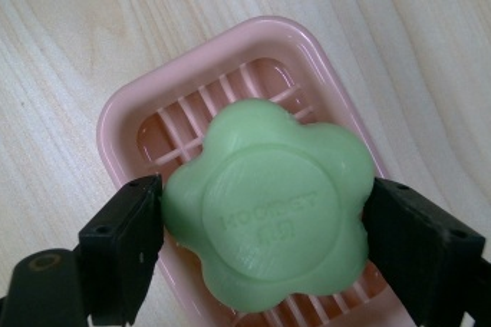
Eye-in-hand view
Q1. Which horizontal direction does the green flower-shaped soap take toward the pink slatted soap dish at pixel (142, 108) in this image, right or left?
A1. left

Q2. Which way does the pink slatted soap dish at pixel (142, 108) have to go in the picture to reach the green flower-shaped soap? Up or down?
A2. down

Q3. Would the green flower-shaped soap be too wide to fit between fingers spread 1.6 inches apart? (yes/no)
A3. yes

